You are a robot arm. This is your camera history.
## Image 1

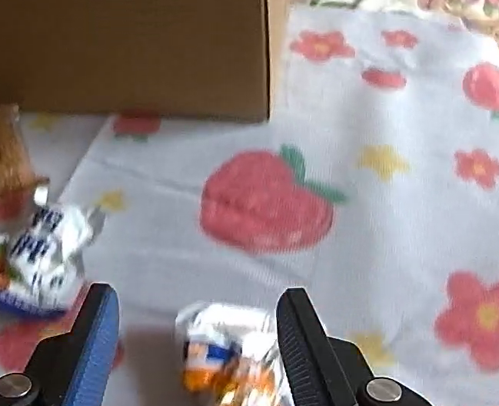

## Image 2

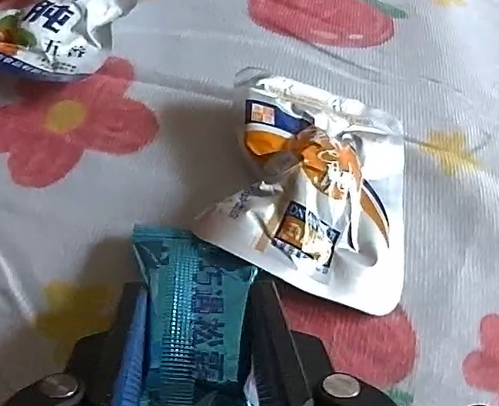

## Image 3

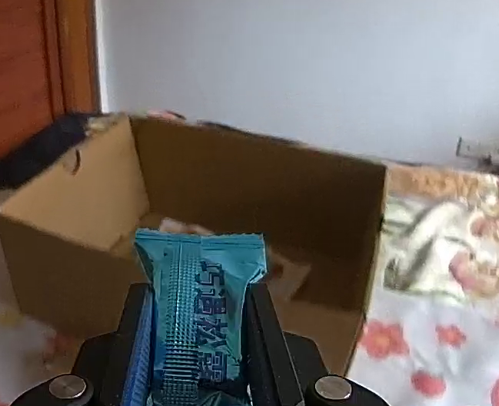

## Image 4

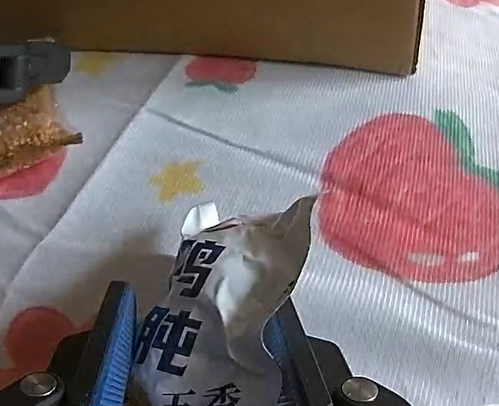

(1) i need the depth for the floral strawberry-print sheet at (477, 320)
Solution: Approximately 4.9 inches.
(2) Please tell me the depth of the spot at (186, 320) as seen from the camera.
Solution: Its depth is about 4.1 inches.
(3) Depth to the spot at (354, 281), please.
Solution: Roughly 5.4 inches.
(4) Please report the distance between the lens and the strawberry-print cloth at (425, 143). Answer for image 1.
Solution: Roughly 11.4 inches.
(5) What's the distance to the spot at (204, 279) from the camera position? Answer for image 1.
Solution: I'd estimate 9.0 inches.
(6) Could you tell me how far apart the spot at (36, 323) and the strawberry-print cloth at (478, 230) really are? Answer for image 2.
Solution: It comes to 5.6 inches.
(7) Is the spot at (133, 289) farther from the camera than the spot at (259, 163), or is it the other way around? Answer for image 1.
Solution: I think the spot at (259, 163).
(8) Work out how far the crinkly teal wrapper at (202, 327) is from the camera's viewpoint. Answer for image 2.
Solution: The camera is 4.4 inches from the crinkly teal wrapper at (202, 327).
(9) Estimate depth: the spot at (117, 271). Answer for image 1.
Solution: It's 9.2 inches away.
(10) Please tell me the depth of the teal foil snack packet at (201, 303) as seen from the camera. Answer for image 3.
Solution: Somewhere near 4.5 inches.
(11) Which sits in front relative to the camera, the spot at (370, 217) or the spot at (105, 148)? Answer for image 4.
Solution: Should be the spot at (370, 217).
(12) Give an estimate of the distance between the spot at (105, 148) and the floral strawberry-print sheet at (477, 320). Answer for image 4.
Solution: Approximately 6.0 inches.
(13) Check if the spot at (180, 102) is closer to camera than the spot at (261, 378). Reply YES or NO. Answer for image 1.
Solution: NO
